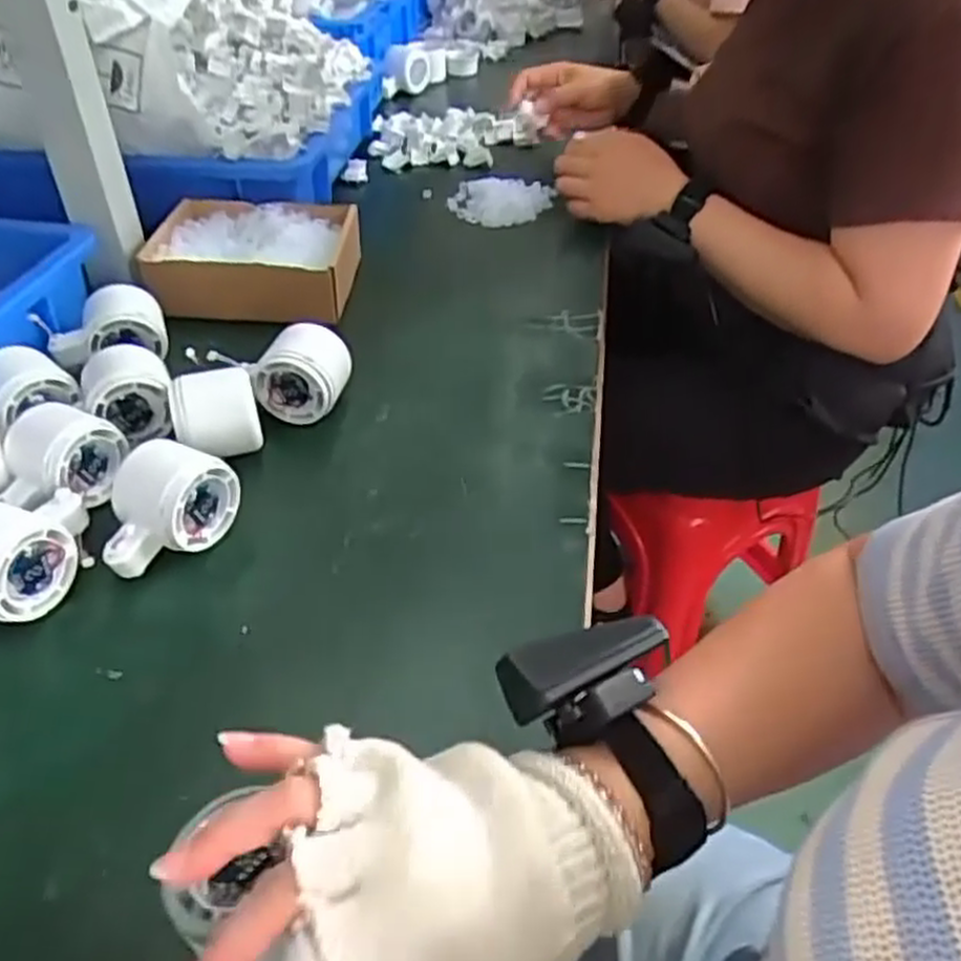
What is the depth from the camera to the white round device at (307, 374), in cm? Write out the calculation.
Opposite edges: (336, 333), (269, 414)
Real size across the line of sight ≈ 7.6 cm
Size in the image = √((336 - 269)² + (414 - 333)²) = 105 px
Focal length ≈ 810 px
Depth = focal length · real size / size in the image = 810 · 7.6 / 105 = 58.6 cm
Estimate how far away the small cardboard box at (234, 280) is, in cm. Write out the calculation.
Opposite edges: (135, 257), (359, 264)
Real size across the line of sight ≈ 20.2 cm
Size in the image = √((359 - 135)² + (264 - 257)²) = 224 px
Depth = focal length · real size / size in the image = 810 · 20.2 / 224 = 73.0 cm
